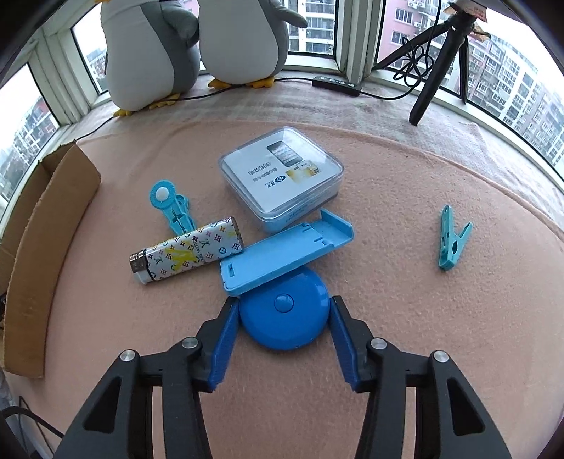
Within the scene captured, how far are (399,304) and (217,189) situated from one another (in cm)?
15.9

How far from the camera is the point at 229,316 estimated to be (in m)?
0.097

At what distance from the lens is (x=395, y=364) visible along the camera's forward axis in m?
0.059

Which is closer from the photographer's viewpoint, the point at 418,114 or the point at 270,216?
the point at 270,216

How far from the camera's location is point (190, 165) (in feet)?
0.619

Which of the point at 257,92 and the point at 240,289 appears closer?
the point at 240,289

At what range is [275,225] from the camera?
0.443 feet

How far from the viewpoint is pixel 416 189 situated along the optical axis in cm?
16.4

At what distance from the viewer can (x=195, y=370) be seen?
0.205 feet

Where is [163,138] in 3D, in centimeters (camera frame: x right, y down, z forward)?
(-14.1, -11.2, 21.9)

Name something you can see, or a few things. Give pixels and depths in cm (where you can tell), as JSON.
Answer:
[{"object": "light-blue clothes peg", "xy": [452, 243], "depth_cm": 12.5}, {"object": "brown cardboard box", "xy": [45, 247]}, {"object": "flat light-blue plastic case", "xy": [286, 254], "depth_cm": 11.9}, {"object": "round blue tape measure", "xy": [284, 316], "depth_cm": 10.7}]

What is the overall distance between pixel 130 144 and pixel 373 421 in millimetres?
342

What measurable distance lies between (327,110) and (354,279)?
7.80 inches

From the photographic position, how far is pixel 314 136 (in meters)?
0.199

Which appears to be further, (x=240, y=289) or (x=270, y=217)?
(x=270, y=217)

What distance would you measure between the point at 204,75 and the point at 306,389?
18.75 inches

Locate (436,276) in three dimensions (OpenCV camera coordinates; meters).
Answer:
(0.112, 0.032, 0.126)

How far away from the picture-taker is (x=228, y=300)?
0.368 ft
